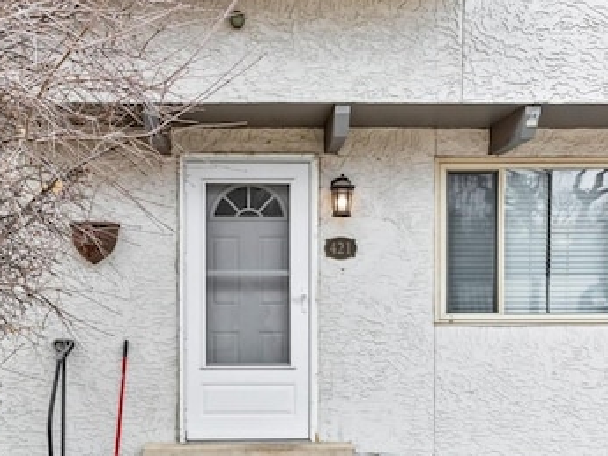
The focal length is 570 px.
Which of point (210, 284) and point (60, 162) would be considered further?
point (210, 284)

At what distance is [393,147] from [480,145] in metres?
0.75

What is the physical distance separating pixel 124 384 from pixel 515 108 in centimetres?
381

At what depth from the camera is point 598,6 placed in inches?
187

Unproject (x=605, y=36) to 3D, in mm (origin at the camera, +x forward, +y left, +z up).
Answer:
(4706, -2237, 1404)

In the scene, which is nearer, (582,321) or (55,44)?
(55,44)

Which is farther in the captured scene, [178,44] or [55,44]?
[178,44]

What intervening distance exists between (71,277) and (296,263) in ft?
6.26

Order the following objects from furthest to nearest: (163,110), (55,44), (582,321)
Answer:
(582,321), (163,110), (55,44)

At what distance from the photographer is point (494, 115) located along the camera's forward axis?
4882 millimetres

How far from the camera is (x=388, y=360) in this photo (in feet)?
16.0

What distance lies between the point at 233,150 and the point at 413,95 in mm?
1507

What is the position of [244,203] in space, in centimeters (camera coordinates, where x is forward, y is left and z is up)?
(499, 53, 20)

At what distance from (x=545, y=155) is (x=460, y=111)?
102cm

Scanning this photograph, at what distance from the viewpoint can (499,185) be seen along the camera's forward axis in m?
5.20

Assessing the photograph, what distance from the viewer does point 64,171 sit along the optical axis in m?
3.10

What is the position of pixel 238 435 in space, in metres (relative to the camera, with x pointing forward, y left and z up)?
(4.70, 0.56, -1.79)

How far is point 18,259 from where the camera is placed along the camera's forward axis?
3.13m

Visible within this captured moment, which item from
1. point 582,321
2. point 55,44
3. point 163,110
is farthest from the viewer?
point 582,321

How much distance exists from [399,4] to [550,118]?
158 centimetres

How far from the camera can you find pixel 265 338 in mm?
4899

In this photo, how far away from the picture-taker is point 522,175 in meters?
5.27

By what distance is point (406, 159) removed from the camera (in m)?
5.07
